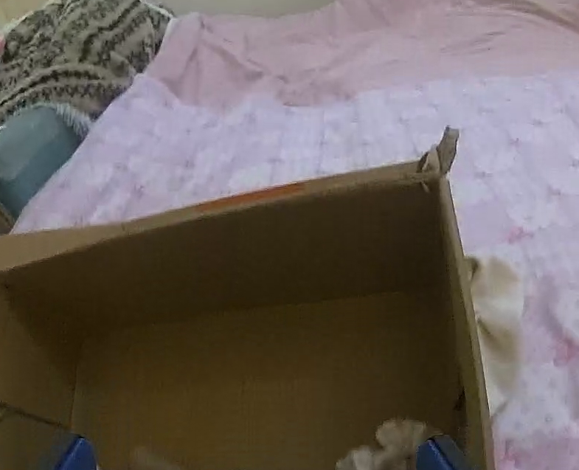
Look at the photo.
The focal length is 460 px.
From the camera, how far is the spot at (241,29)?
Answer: 134.2 cm.
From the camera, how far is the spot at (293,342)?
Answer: 27.9 cm.
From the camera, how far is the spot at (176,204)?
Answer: 58.1 cm.
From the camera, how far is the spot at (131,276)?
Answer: 26.3 cm.
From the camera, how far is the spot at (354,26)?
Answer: 128.5 cm.
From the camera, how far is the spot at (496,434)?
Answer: 24.2 cm.
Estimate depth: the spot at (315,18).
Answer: 134.1 cm.
